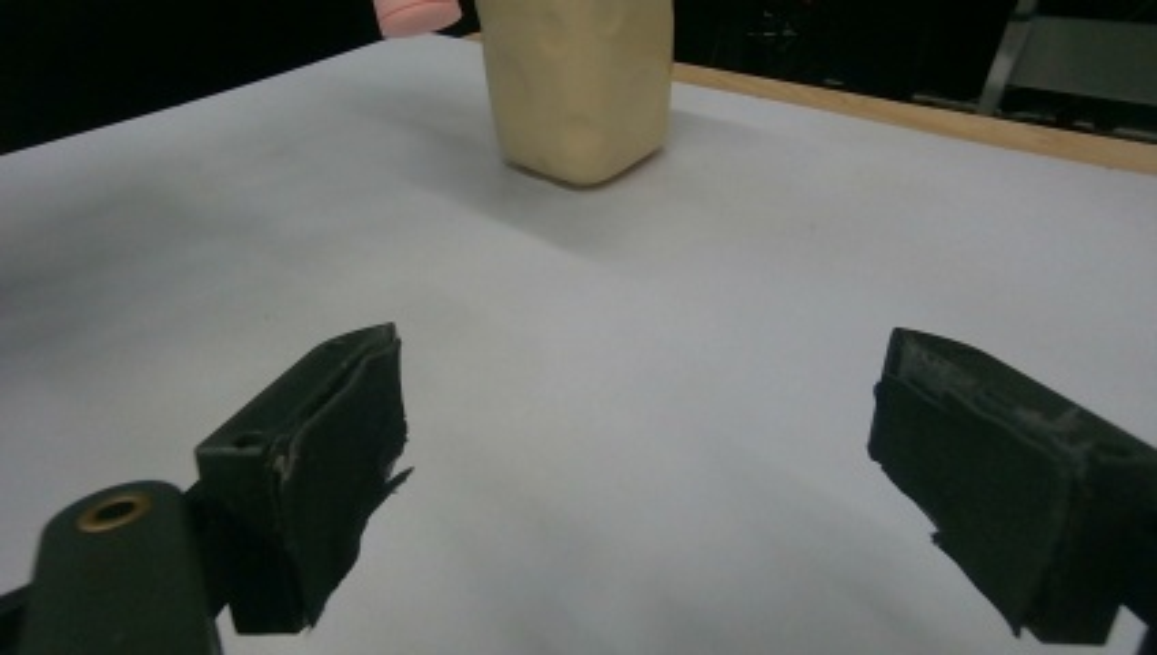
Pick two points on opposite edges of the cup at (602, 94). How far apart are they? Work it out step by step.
True size ≈ 9.9 cm
Edges: (489, 94), (669, 94)
Size in the image = 669 - 489 = 180 px
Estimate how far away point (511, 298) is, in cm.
25.8
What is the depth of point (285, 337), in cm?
25.0
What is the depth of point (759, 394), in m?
0.206
